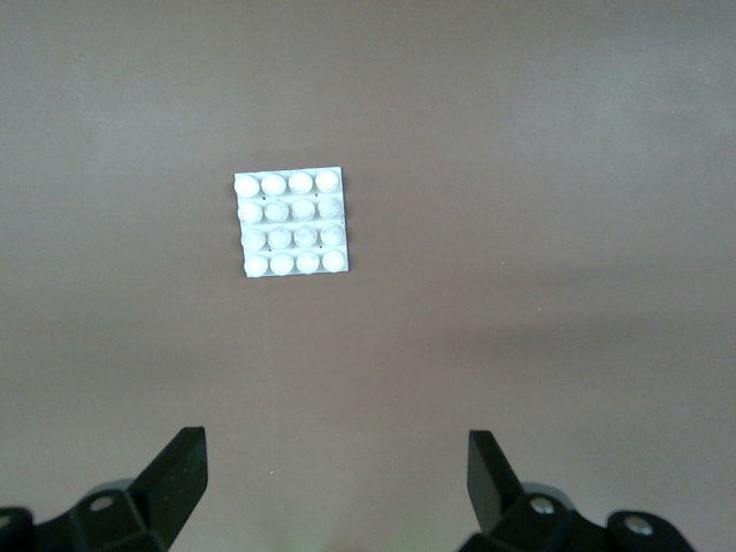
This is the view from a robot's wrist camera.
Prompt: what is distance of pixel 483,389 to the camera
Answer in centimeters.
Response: Somewhere near 59.5 cm.

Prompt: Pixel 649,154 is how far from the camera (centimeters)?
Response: I'd estimate 53.4 cm.

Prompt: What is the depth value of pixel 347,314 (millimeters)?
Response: Maybe 572 mm.

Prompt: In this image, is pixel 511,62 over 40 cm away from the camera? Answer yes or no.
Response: yes

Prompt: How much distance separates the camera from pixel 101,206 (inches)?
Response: It's roughly 21.3 in from the lens.

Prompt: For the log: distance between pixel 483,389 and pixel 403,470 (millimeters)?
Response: 163 mm or so.

